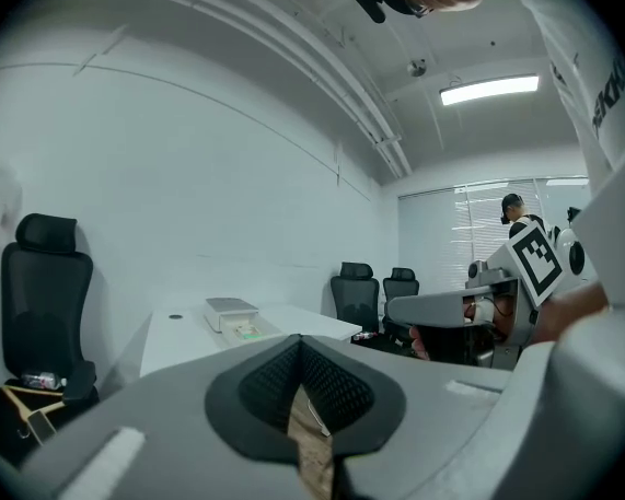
1. How far is the spot at x=294, y=220 from where the picture was taken in m? Leave out the unit.
1.36
2. between the spot at x=438, y=185 and the spot at x=215, y=345 which is further from camera
spot at x=438, y=185
3. Is distance camera to the spot at x=442, y=243 smaller than 0.89 metres?
no
4. In terms of depth, which comes first from the camera: the spot at x=277, y=148 or the spot at x=442, y=157?
spot at x=277, y=148
5. What depth does the camera see the spot at x=352, y=376 at in m? Leave out the unit.
0.06
